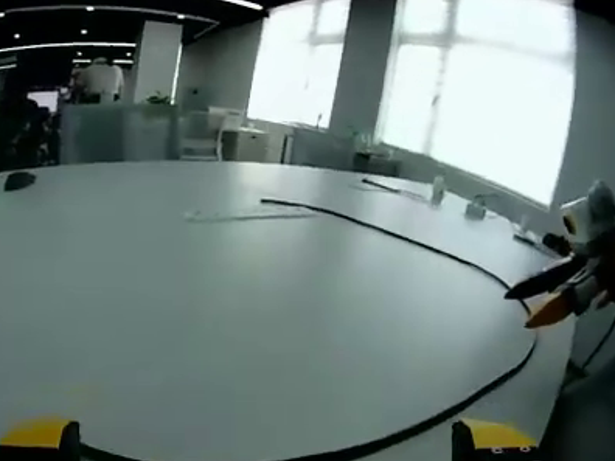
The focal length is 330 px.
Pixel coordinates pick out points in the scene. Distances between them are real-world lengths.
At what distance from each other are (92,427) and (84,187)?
2.190 feet

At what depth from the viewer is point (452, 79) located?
2414mm

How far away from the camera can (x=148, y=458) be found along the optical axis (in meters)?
0.147

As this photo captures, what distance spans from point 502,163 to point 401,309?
2.367 metres

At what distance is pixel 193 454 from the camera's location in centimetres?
16.1

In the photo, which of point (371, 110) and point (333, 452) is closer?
point (333, 452)

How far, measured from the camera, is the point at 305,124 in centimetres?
380.5

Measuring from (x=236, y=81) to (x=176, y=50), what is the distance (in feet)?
5.688

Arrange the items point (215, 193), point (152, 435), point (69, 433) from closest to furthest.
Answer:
point (69, 433) → point (152, 435) → point (215, 193)

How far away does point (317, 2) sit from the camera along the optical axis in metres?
3.454

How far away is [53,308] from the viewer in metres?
0.248

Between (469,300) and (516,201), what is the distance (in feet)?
7.013

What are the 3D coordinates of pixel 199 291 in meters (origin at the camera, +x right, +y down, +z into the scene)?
(-0.119, 0.066, 0.344)

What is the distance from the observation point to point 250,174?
1041 mm

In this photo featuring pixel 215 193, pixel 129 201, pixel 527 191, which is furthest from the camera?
pixel 527 191

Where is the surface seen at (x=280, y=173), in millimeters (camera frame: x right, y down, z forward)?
(-96, -212, 1192)

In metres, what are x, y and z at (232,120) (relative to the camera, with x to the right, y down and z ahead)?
(-0.803, -1.255, 3.476)

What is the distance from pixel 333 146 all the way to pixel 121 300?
2.982 m

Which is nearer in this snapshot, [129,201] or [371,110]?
[129,201]

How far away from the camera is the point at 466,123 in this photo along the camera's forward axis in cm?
239.5

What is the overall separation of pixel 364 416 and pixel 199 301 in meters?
0.202

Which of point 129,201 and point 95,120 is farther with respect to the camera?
point 95,120

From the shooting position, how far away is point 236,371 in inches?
9.61
